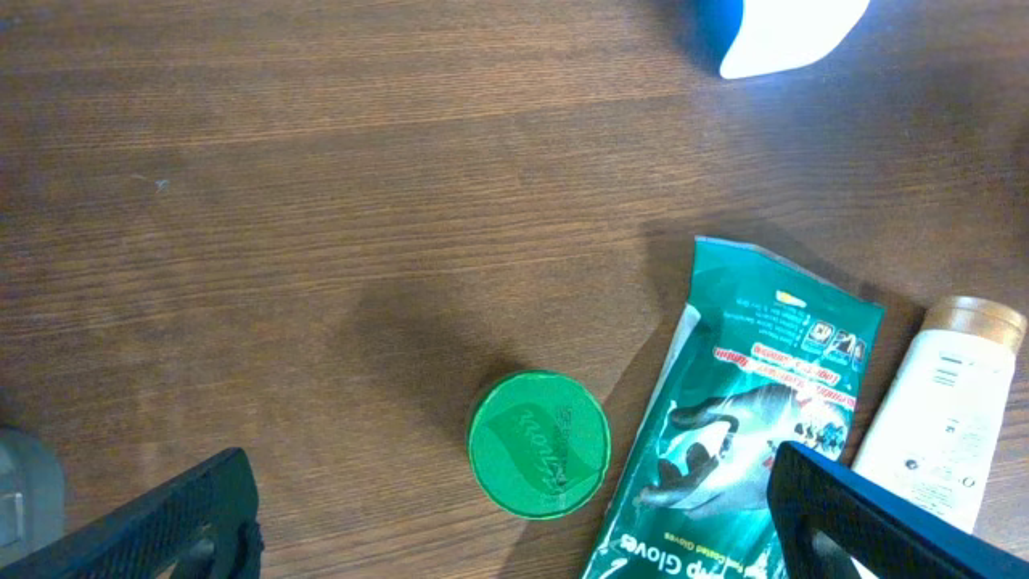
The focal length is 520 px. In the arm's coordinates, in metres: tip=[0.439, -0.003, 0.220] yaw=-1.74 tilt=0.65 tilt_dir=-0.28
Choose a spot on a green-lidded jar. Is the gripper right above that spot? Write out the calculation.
Green-lidded jar: at (537, 425)
Going straight down, the gripper lands at: (486, 424)
Offset right in the image ≈ 0.024 m
Offset up in the image ≈ 0.000 m
Image right, in the arm's axes = (cos(yaw), sin(yaw)) = (cos(-1.74), sin(-1.74)) = (-0.168, -0.986)
Image up, in the arm's axes = (-sin(yaw), cos(yaw)) = (0.986, -0.168)
Move = offset right * image right + offset up * image up = 0.024 * (-0.168, -0.986) + 0.000 * (0.986, -0.168) = (-0.004, -0.024) m
New position = tip + move = (0.439, -0.003) + (-0.004, -0.024) = (0.435, -0.027) m
Distance to move = sqrt((-0.004)^2 + (-0.024)^2) = 0.024 m
Lined up (within 0.02 m)? 0.024 >= 0.02, so no
